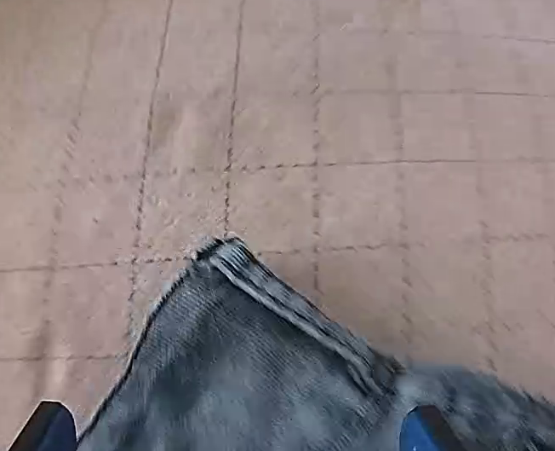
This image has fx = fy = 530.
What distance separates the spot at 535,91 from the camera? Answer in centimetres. 20.9 centimetres.
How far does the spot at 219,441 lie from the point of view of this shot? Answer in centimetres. 14.9 centimetres.
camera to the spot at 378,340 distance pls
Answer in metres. 0.167 metres.
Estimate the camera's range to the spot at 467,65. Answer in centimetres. 21.1 centimetres.
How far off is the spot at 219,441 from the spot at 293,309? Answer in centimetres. 4.7 centimetres.
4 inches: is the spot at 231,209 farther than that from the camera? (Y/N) Y.
